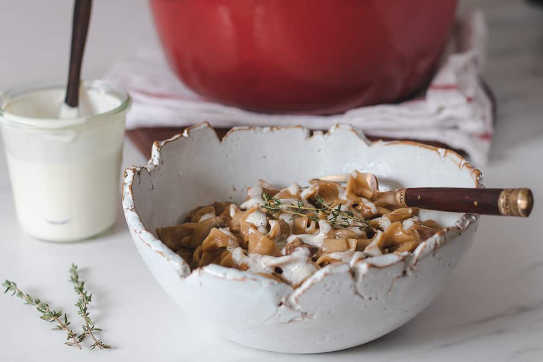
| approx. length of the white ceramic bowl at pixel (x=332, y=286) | 7.1 in |
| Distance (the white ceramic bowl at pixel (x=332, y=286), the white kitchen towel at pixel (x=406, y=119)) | 13.7 in |
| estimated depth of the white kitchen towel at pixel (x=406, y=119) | 32.9 in |
